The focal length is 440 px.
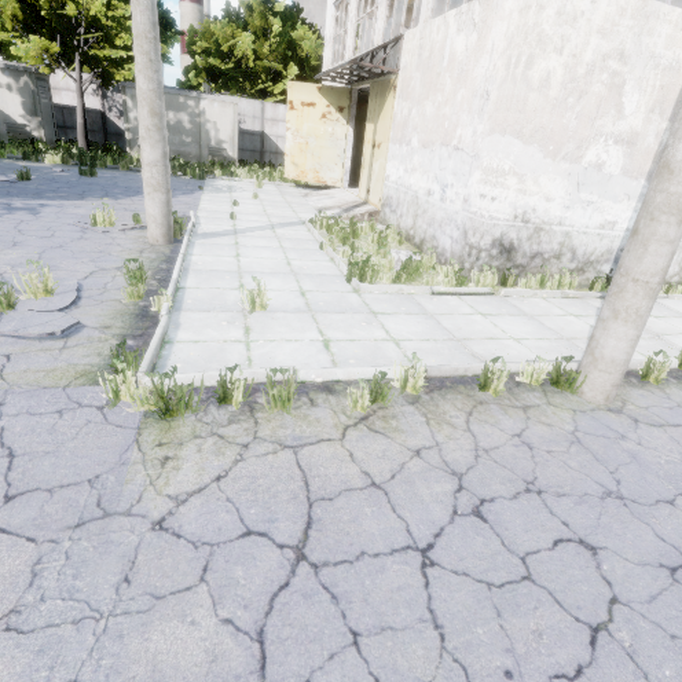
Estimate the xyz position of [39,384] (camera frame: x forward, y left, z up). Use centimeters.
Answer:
(443, 288, -42)

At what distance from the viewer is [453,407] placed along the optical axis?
4730mm

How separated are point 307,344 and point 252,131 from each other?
2596 centimetres

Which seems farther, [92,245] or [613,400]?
[92,245]

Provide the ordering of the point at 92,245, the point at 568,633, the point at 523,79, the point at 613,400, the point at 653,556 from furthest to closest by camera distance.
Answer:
the point at 92,245
the point at 523,79
the point at 613,400
the point at 653,556
the point at 568,633

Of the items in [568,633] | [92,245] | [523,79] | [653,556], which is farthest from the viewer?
[92,245]

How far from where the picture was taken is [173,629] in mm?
2435

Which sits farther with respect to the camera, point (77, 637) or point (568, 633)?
point (568, 633)

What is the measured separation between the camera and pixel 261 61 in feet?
88.1

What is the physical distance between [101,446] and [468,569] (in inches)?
118

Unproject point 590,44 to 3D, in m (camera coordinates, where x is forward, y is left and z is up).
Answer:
(7.66, -4.49, 5.30)

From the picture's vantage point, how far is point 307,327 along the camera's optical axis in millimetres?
6288

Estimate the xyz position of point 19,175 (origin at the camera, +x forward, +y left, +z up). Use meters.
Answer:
(14.09, 9.69, 5.02)

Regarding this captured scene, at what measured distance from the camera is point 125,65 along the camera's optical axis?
21.9 meters

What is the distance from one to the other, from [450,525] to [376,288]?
210 inches

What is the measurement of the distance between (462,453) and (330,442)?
48.6 inches

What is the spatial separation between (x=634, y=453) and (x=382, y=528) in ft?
9.52

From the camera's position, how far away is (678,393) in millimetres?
5554

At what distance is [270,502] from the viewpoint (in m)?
3.30

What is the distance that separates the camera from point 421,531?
3163 millimetres

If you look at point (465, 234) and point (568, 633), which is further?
point (465, 234)

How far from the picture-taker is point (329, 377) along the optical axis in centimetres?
495

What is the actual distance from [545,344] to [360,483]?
4.44 m
